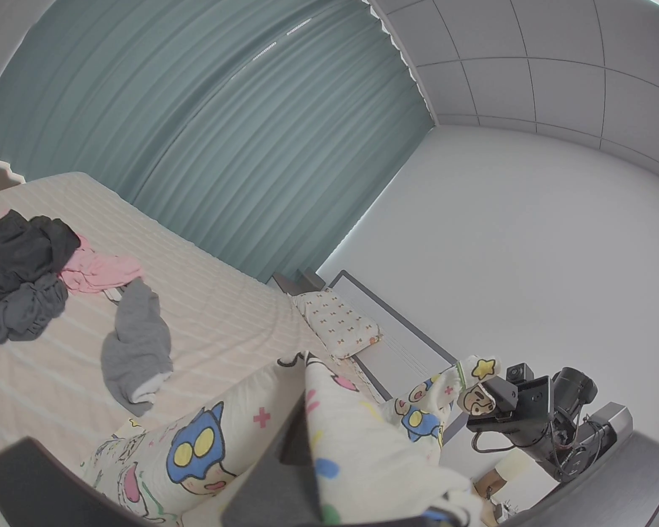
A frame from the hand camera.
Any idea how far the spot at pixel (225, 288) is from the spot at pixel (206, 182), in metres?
That's roughly 0.834 metres.

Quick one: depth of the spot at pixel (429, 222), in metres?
Roughly 1.660 metres from the viewpoint.

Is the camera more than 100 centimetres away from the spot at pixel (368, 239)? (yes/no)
Yes.

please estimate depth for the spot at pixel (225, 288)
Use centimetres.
The depth is 105.8 centimetres.

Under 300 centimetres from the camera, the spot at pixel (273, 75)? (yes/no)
Yes.

